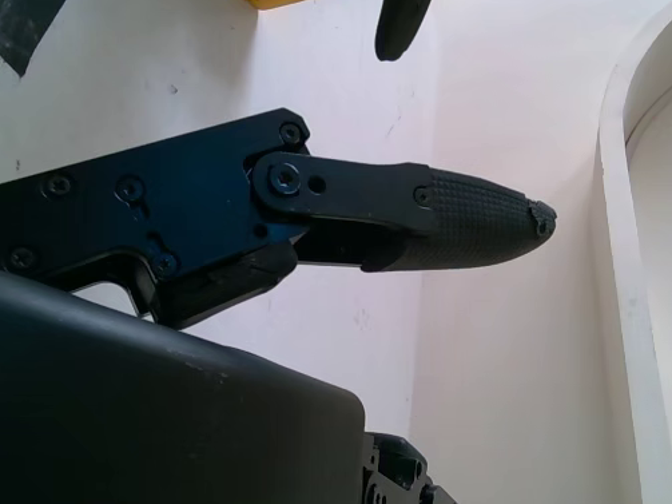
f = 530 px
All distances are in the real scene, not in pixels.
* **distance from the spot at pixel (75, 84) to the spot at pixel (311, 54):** 21.6 cm.
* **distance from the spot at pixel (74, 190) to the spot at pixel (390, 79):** 50.4 cm.
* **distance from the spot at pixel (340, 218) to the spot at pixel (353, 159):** 34.9 cm.
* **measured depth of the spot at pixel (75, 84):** 18.2 cm.
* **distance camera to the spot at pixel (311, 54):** 36.9 cm.
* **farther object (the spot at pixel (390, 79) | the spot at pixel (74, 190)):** The spot at pixel (390, 79).
